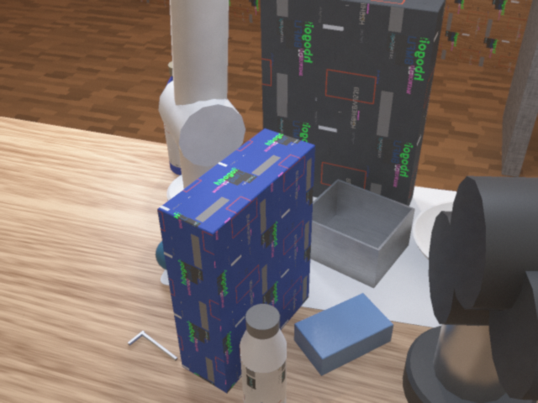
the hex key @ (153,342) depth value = 26 in
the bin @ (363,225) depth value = 32 in
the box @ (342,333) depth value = 25 in
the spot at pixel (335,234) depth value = 28 in
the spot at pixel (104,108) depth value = 108 in
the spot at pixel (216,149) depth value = 29 in
